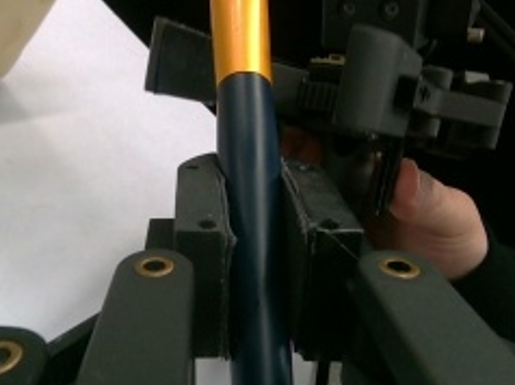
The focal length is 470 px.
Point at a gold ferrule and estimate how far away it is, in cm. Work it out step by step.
Location: (239, 1)
Opposite edges: (213, 19), (267, 16)
Apparent span = √((267 − 213)² + (19 − 16)²) = 54 px
Actual span ≈ 1.3 cm
Depth = focal length × actual span / apparent span = 470 × 1.3 / 54 = 11.3 cm
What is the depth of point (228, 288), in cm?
9.0
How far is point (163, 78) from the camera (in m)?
0.162
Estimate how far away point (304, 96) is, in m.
0.198
